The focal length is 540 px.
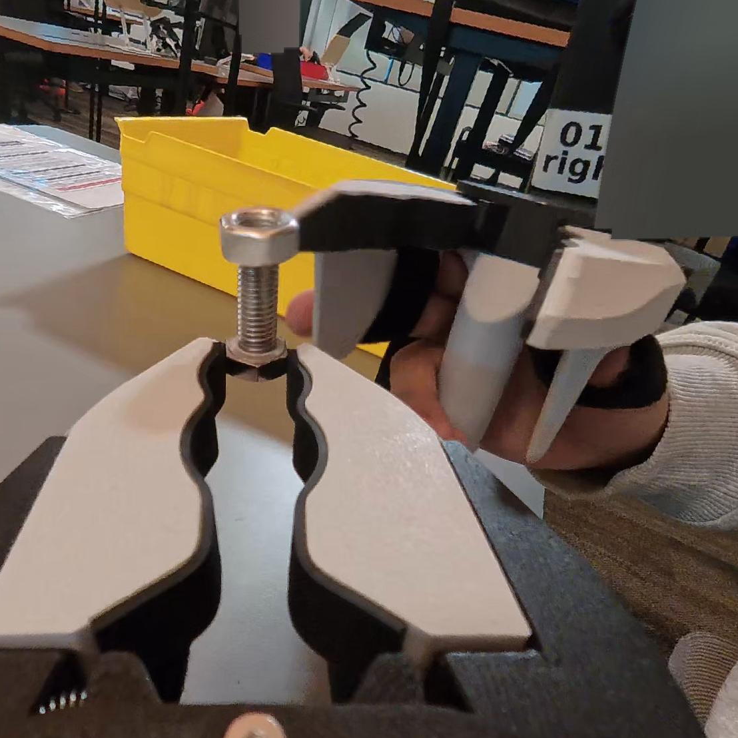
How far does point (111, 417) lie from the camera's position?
9.1 cm

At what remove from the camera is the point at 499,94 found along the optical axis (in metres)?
2.480

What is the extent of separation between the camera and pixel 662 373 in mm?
182

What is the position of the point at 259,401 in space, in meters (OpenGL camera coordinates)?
(-0.067, -0.019, -0.309)

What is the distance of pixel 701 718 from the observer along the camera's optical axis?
0.303 meters

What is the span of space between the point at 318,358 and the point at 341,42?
5.042 metres

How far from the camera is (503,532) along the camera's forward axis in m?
0.081

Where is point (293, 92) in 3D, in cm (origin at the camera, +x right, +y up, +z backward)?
(-52.3, 176.5, -344.2)

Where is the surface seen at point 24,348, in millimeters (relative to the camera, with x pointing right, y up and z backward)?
(-200, 13, -278)

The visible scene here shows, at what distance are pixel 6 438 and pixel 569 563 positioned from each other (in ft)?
0.778

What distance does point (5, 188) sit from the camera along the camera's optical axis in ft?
1.578

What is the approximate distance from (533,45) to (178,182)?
4.860 ft

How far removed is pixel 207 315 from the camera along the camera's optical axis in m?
0.383

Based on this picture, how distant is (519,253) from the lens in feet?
0.641

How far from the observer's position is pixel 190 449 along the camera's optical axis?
3.48 inches
